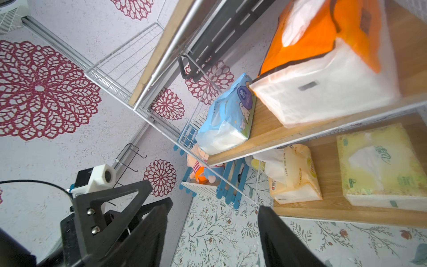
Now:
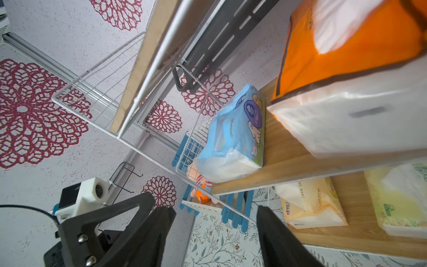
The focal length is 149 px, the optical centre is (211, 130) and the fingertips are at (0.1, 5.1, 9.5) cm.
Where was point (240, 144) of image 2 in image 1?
[231, 118]
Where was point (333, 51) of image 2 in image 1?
[291, 45]
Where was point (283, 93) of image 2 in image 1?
[260, 74]
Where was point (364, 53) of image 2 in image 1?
[307, 47]
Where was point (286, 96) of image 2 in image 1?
[261, 76]
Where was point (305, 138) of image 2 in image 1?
[277, 110]
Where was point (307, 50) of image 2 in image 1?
[278, 44]
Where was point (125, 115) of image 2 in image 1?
[143, 89]
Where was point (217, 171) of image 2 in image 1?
[213, 142]
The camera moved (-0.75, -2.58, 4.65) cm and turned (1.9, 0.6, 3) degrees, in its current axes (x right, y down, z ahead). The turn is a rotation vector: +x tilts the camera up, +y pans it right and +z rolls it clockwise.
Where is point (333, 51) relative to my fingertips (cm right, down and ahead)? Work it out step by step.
Match in image 1: (291, 45)
Lens distortion: small
Without the rotation = (291, 45) rotated by (-1.9, -0.6, -3) degrees = (283, 48)
Disparity in x = 283 - 333 = -50 px
Pixels from centre = 283 - 211 = 72 px
Depth = (focal length × move right - pixels from centre × move ahead) / disparity = (149 × (-0.75) - 72 × 4.65) / (-50) = (-111.75 - 334.8) / (-50) = -446.55 / (-50) = 8.9 cm
Right of the camera ≈ 7.3 cm
Down from the camera ≈ -4.5 cm
From the fingertips = (right, down, depth) - fingertips = (7.3, -4.5, 8.9) - (0.1, 5.1, 9.5) = (7.2, -9.6, -0.6) cm
Between the fingers? no
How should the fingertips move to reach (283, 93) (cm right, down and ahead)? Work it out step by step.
Match in image 1: (260, 74)
Lens distortion: small
Without the rotation = (260, 74) rotated by (-1.9, -0.6, -3) degrees = (255, 77)
Disparity in x = 255 - 283 = -28 px
Pixels from centre = 255 - 211 = 44 px
Depth = (focal length × move right - pixels from centre × move ahead) / disparity = (149 × (-0.75) - 44 × 4.65) / (-28) = (-111.75 - 204.6) / (-28) = -316.35 / (-28) = 11.3 cm
Right of the camera = (x - centre x) × depth / focal length = (283 - 211) × 11.3 / 149 = 5.5 cm
Down from the camera = (y - centre y) × depth / focal length = (93 - 130) × 11.3 / 149 = -2.8 cm
From the fingertips = (right, down, depth) - fingertips = (5.5, -2.8, 11.3) - (0.1, 5.1, 9.5) = (5.4, -7.9, 1.8) cm
Between the fingers? no
